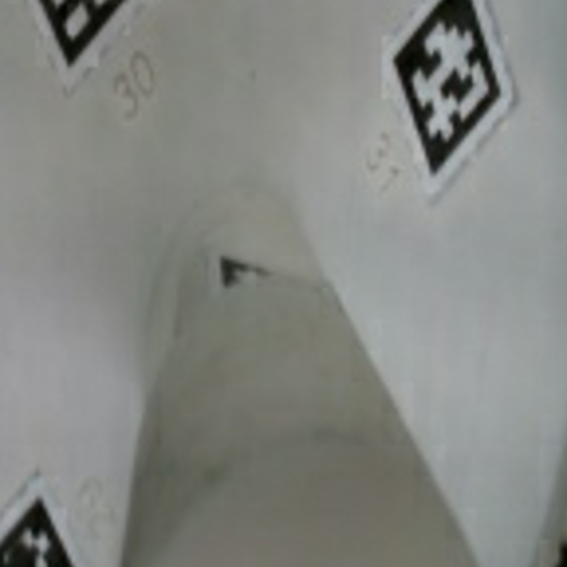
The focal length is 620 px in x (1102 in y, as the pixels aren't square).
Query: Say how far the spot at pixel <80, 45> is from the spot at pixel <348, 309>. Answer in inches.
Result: approx. 3.0 inches
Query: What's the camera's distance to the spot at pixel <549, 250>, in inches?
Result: approx. 6.7 inches
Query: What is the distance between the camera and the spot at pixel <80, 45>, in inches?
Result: approx. 5.7 inches
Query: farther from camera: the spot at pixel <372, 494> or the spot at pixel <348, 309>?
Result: the spot at pixel <348, 309>
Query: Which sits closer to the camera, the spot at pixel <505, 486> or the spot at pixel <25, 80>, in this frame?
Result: the spot at pixel <25, 80>
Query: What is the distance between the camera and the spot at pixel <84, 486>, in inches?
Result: approx. 6.2 inches
